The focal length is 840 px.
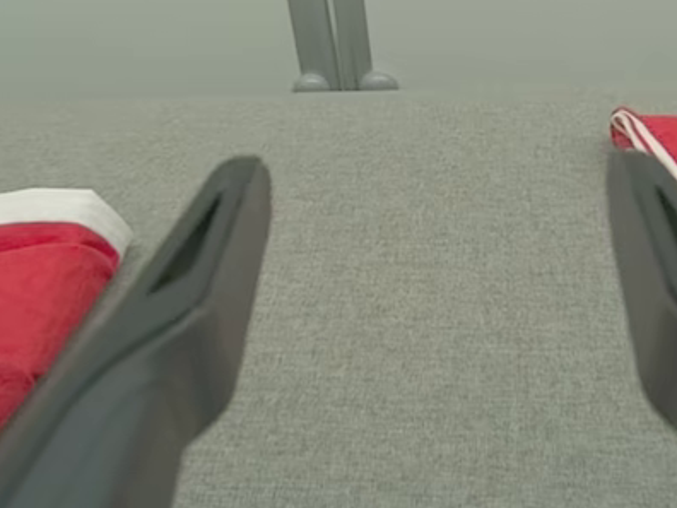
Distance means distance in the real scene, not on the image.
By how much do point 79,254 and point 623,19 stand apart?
578mm

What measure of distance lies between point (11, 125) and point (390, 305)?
0.312 meters

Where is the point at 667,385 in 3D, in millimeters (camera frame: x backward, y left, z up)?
(-86, -34, -13)

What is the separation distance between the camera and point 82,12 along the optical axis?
85.1cm

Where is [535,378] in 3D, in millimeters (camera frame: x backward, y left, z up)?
(-311, -72, -45)

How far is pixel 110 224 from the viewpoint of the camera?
37.9cm

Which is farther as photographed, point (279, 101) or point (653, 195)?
point (279, 101)

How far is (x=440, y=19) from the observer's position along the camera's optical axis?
78.2 centimetres

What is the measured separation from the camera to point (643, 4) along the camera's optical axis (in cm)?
73.2

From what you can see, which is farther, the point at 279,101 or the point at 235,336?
the point at 279,101

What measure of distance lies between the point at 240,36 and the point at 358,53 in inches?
4.76

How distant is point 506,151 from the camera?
437 millimetres

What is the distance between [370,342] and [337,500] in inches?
2.62

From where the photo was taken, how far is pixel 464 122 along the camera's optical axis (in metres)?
0.472

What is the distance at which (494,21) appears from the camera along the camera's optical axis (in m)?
0.773

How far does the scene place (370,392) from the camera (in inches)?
12.49

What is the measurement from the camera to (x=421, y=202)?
0.407m

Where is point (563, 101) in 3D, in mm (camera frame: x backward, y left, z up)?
(-481, -134, 89)

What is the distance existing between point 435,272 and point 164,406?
0.284 m

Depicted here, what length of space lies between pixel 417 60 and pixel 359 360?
1.777 feet
